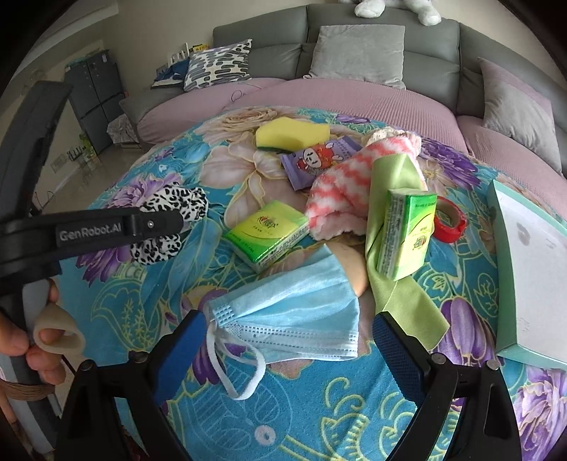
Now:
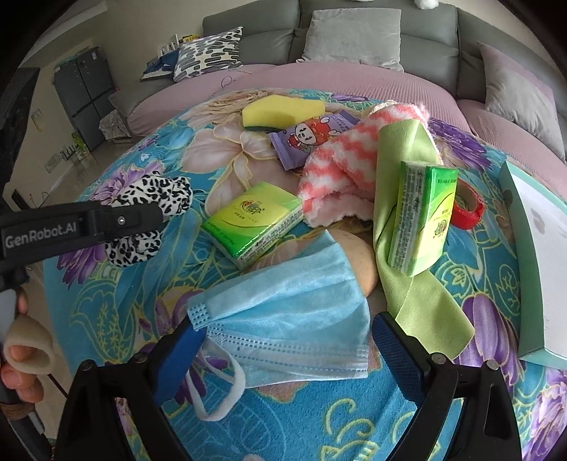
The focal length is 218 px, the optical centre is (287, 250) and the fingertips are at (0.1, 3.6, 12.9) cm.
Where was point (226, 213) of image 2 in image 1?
[245, 226]
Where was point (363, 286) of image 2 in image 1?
[355, 287]
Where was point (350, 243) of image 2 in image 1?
[345, 253]
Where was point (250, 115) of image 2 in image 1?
[262, 136]
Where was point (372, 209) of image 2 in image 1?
[365, 226]
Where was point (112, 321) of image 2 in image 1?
[137, 315]
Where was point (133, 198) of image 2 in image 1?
[158, 205]
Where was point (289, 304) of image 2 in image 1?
[300, 301]
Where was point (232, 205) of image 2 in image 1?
[250, 220]
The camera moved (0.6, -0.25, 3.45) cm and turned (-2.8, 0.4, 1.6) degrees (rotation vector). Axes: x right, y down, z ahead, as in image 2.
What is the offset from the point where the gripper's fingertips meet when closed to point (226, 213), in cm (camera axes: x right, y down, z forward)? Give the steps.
In image 1: (245, 226)
Lens distortion: too large to triangulate
Depth by eye ≈ 15.3 cm
Right of the camera ≈ -4.5 cm
Down from the camera ≈ -2.7 cm
From the fingertips = (right, down, depth) - fingertips = (-4.5, -2.7, 15.3) - (0.1, 3.6, 12.9) = (-4.6, -6.3, 2.4) cm
Between the fingers? no
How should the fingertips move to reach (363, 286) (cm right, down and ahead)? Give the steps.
In image 1: (355, 287)
Lens distortion: small
Corrected for the turn = (355, 287) rotated by (2.8, -0.4, -1.6) degrees = (354, 274)
Disparity in y = 274 - 286 = -12 px
Pixels from centre = 274 - 250 = 24 px
Depth = (focal length × move down - pixels from centre × move ahead) / disparity = (218 × (-0.25) - 24 × 3.45) / (-12) = (-54.5 - 82.8) / (-12) = -137.3 / (-12) = 11.4 cm
Right of the camera ≈ 4.2 cm
Down from the camera ≈ 2.0 cm
From the fingertips = (right, down, depth) - fingertips = (4.2, 2.0, 11.4) - (0.1, 3.6, 12.9) = (4.1, -1.6, -1.5) cm
Between the fingers? no
